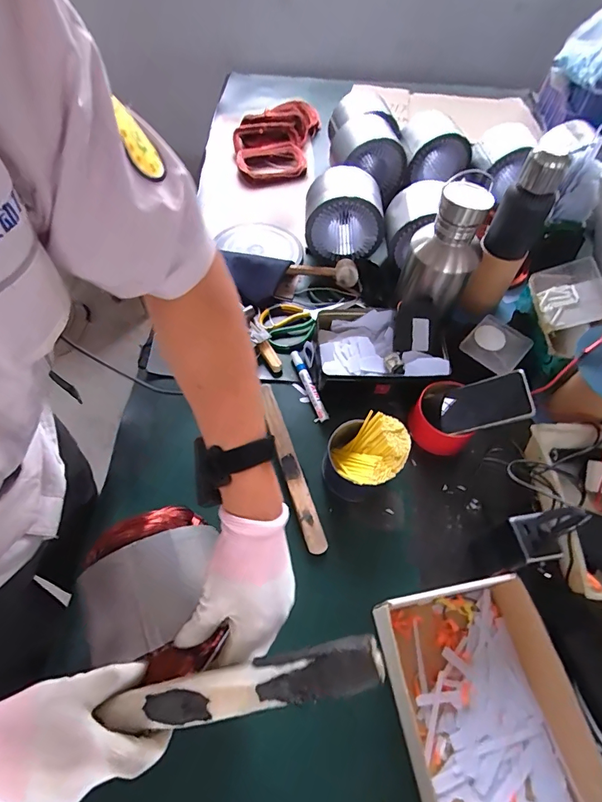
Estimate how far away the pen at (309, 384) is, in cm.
70.2
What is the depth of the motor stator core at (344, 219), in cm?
83.4
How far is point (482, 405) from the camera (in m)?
0.608
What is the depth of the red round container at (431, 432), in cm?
66.2
